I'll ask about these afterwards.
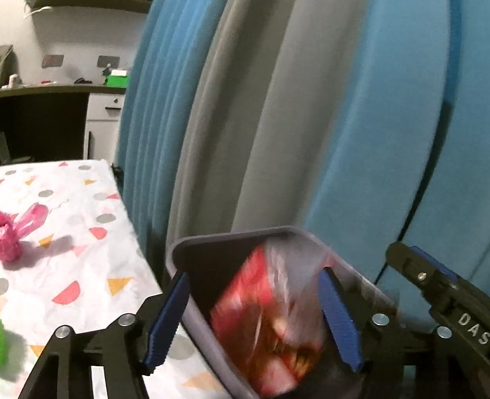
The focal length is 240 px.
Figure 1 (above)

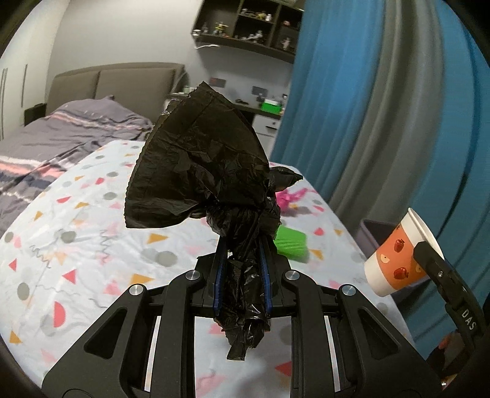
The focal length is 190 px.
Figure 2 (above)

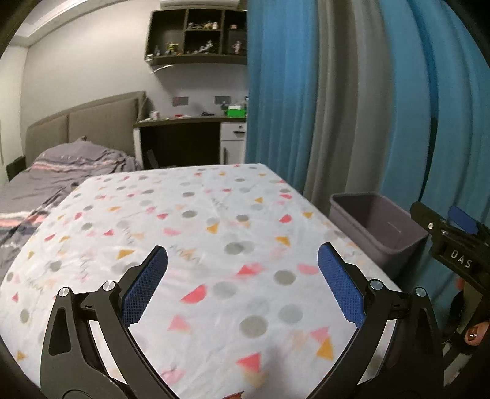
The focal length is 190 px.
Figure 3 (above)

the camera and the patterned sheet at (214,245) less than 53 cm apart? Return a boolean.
true
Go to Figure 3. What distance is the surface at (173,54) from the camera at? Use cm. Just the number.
134.7
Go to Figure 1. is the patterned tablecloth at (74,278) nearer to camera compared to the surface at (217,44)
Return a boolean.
true
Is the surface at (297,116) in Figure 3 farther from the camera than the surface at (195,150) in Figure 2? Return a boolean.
true
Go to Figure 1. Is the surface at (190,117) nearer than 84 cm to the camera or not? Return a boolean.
true
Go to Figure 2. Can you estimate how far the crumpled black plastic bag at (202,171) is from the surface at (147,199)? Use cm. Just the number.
2.9
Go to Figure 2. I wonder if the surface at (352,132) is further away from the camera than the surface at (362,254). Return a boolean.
true
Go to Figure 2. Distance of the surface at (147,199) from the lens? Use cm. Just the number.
7.7
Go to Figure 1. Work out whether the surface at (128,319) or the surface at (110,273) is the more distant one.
surface at (110,273)
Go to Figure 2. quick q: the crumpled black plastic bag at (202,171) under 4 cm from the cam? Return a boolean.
false
